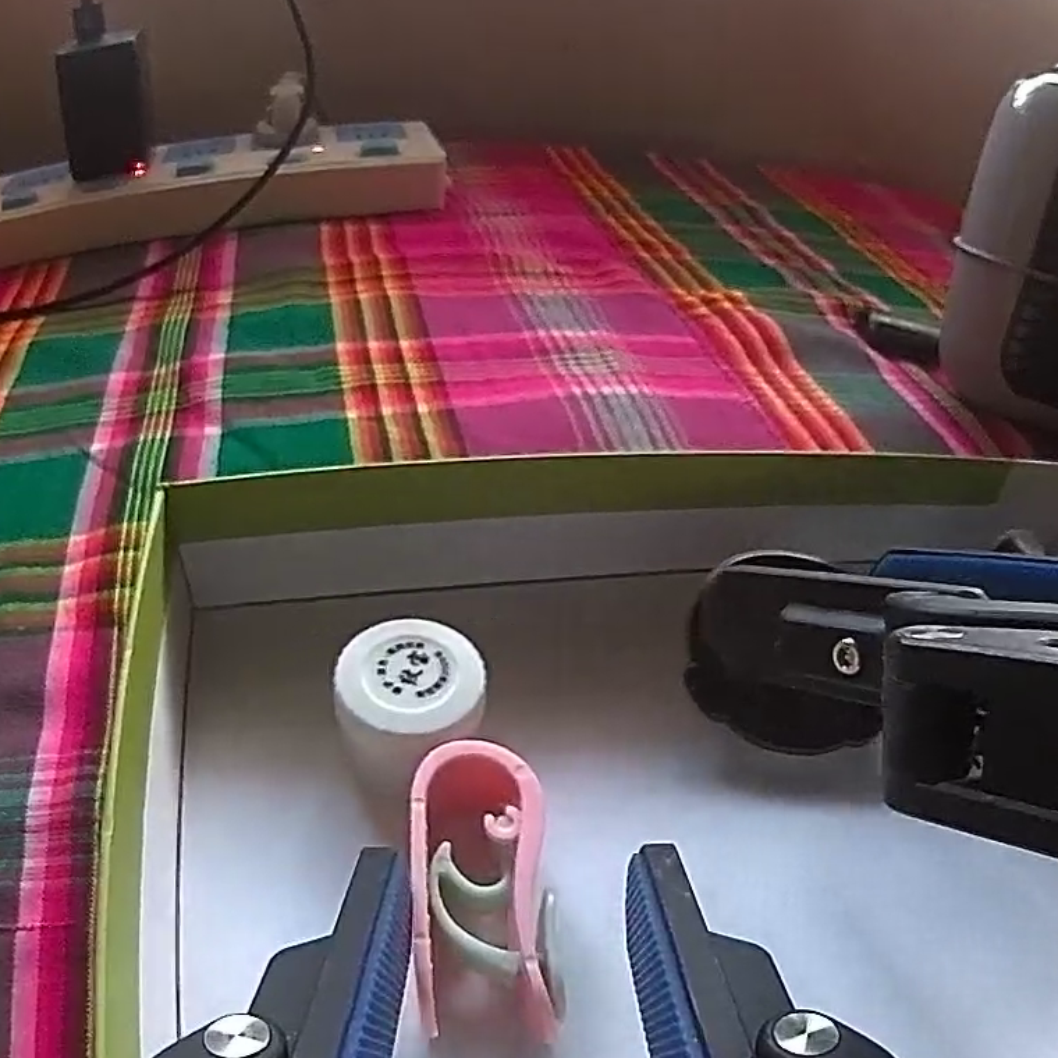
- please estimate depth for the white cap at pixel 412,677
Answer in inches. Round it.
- roughly 6 in
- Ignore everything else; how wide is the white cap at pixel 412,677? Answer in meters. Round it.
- roughly 0.03 m
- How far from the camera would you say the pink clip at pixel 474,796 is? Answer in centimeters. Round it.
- roughly 14 cm
